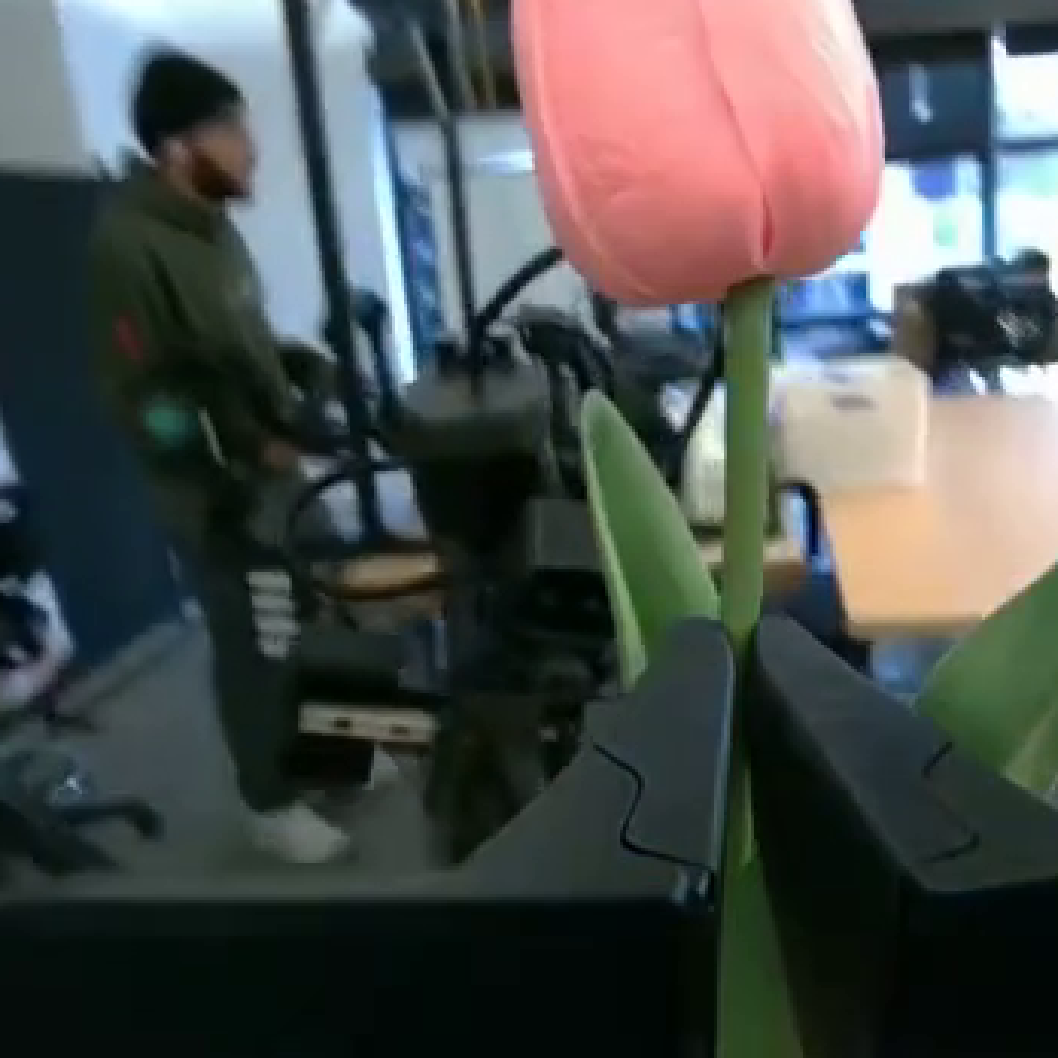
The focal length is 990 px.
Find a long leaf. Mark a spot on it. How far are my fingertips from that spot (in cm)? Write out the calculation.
Where the fingertips would meet: at (754, 669), depth ≈ 10.9 cm
Long leaf: at (661, 591), depth ≈ 11.6 cm
Forward = object depth - fingertip depth = 11.6 - 10.9 = 0.7 cm
Right of the fingertips ≈ -1.0 cm
Down from the fingertips ≈ -0.8 cm
Total distance = √(forward² + right² + down²) = √(0.7² + (-1.0)² + (-0.8)²) = 1.5 cm
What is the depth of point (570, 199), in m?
0.096
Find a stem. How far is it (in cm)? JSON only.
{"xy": [749, 299], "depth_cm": 9.8}
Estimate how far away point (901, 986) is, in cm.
6.2
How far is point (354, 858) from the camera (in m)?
2.189
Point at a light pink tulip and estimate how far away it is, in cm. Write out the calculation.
Pixel: (697, 74)
Edge pixels: (533, 133), (880, 133)
Span in the image = 880 - 533 = 347 px
True span ≈ 3.4 cm
Distance = focal length × true span / span in the image = 990 × 3.4 / 347 = 9.7 cm
